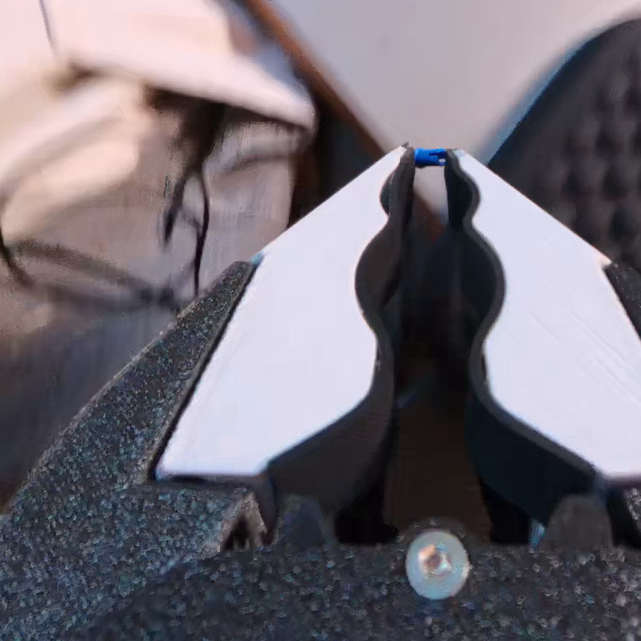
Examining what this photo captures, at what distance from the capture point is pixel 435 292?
0.617ft

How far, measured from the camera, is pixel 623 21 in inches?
7.06

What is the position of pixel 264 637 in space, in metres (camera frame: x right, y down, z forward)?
(-0.003, 0.026, 0.055)

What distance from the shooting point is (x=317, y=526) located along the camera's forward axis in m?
0.064

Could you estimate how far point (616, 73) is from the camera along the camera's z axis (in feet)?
0.578

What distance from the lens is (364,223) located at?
0.105 metres

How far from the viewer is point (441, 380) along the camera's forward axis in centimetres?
20.2

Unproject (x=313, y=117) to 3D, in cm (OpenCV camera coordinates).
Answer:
(-0.1, -7.9, 20.5)

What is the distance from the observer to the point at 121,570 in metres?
0.066

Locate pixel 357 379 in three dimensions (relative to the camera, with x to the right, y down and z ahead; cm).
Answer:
(0.6, 0.7, 7.8)

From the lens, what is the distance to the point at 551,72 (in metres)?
0.195

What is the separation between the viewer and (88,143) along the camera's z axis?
166 millimetres
